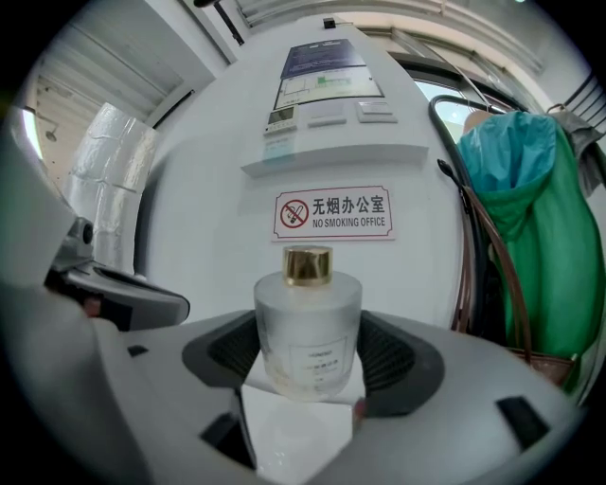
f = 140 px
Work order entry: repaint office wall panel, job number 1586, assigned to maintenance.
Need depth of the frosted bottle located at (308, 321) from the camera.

around 5.5 centimetres

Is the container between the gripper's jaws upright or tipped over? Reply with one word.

Upright

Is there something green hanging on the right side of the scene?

Yes, there is.

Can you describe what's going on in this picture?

A gripper with dark pads is holding a frosted bottle with a shiny gold cap, in front of a white wall. A sign in Chinese and English is on the wall, below a small ledge and some posters. On the right, green and blue items hang from a rack, and something wrapped in silvery material stands on the left.

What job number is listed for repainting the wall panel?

Job number 1586

